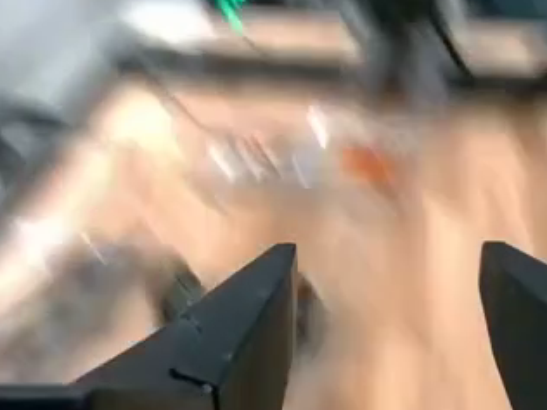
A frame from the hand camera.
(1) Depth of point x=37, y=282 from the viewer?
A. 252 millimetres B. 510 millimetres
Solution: B. 510 millimetres
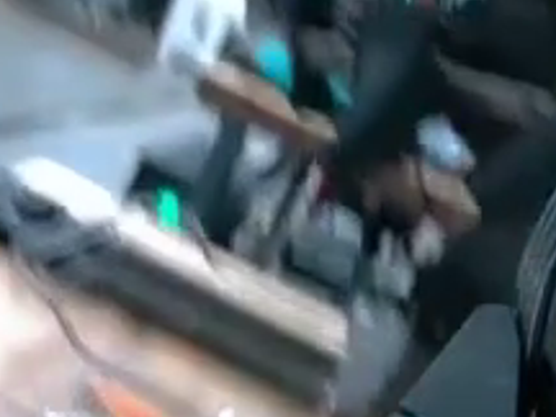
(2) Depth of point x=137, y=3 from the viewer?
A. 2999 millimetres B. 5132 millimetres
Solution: B. 5132 millimetres
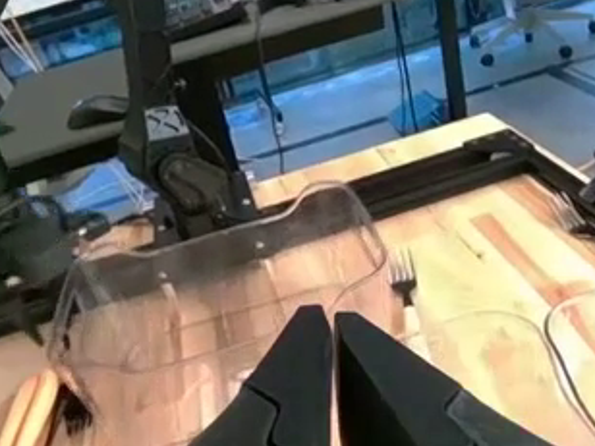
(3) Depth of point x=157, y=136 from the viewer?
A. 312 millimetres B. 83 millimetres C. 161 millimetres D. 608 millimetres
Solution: D. 608 millimetres
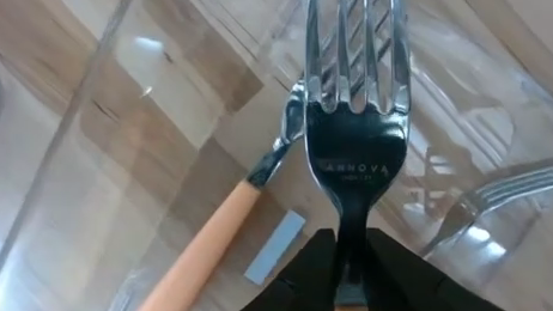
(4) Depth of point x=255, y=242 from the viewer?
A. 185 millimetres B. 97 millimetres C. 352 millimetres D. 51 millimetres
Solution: A. 185 millimetres
